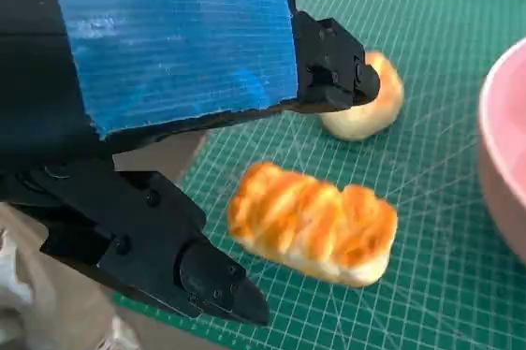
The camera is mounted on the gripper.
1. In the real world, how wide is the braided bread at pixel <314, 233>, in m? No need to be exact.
0.06 m
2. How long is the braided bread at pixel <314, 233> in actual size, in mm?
105 mm
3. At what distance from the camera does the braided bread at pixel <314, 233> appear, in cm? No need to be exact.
22 cm
